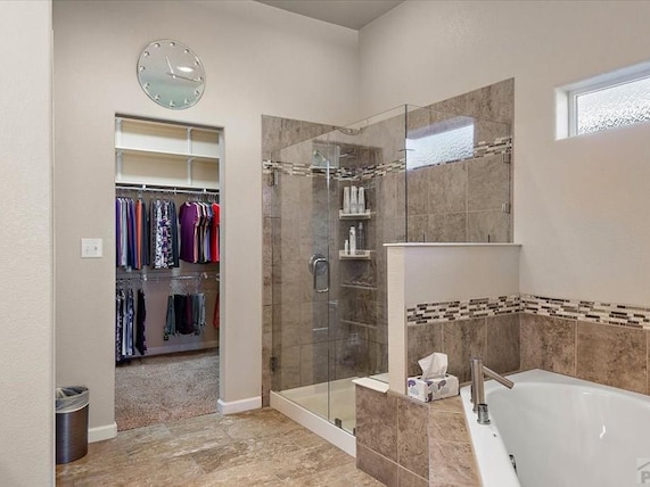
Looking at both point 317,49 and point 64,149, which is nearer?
point 64,149

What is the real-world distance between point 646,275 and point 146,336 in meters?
4.50

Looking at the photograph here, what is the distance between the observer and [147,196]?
486 cm

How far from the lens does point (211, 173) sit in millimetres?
5159

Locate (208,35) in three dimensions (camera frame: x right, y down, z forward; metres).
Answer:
(-0.82, -1.47, 3.23)

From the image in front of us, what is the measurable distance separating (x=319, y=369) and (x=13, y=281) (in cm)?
217

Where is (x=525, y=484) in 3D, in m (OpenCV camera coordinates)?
(0.84, 1.01, 1.93)

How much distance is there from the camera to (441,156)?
3.00 metres

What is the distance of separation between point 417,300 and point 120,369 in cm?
345

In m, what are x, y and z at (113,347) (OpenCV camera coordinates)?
(-1.35, 0.66, 2.89)

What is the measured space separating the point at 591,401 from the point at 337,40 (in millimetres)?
3205

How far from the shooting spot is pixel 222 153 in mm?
3320

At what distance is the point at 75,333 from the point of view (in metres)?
2.77

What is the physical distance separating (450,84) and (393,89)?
589 mm

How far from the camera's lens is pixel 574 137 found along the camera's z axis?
8.10ft

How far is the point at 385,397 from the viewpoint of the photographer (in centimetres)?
230

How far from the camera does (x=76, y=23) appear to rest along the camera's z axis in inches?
109

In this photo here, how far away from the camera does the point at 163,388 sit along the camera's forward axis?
3863 millimetres

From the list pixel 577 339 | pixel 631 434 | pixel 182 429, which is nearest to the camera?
pixel 631 434

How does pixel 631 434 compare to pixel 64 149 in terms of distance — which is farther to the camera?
pixel 64 149

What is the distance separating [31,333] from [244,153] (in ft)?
6.93

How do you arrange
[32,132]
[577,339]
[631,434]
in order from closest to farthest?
[32,132] < [631,434] < [577,339]

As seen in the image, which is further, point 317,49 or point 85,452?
point 317,49
